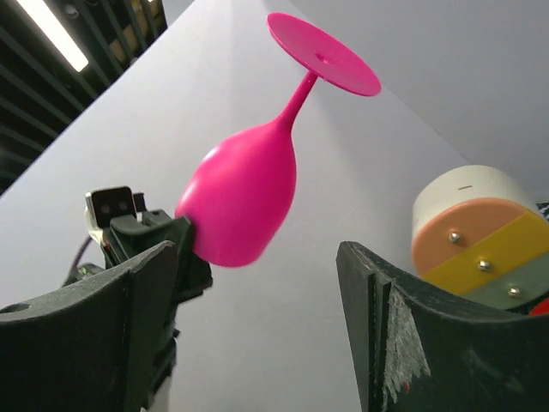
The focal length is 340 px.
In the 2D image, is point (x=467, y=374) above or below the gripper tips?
Below.
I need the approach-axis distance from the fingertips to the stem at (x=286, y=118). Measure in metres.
0.100m.
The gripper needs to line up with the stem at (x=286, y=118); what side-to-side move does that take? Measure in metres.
Right by 0.017m.
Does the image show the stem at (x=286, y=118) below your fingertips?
No.
